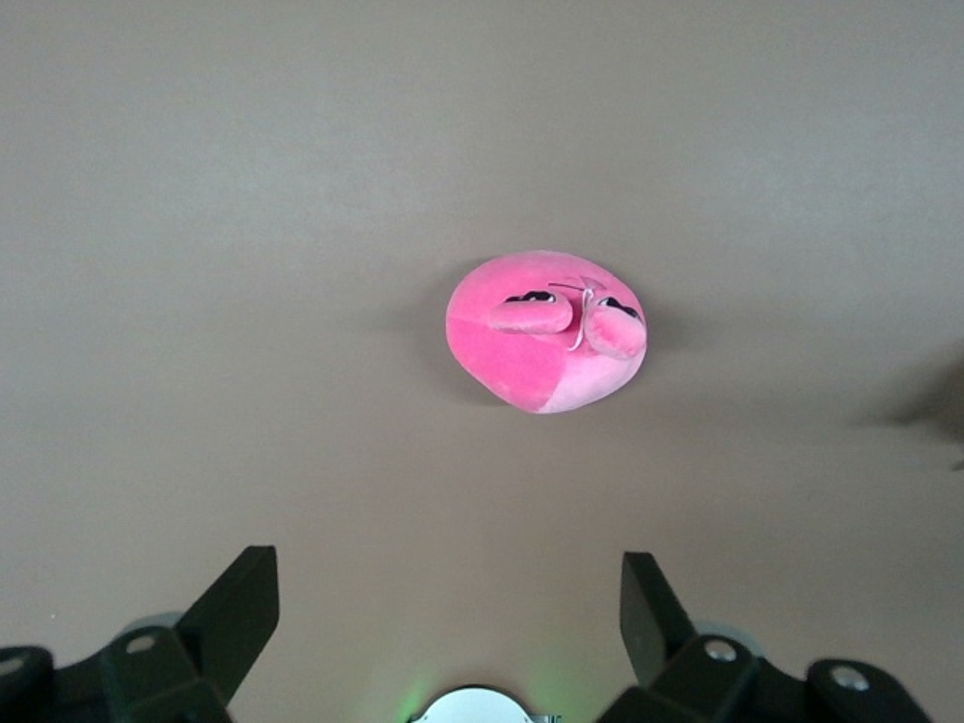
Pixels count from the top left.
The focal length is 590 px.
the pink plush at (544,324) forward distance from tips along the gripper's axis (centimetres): 27.6
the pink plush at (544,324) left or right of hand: right
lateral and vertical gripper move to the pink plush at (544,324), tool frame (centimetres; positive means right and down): 5.3, -7.0
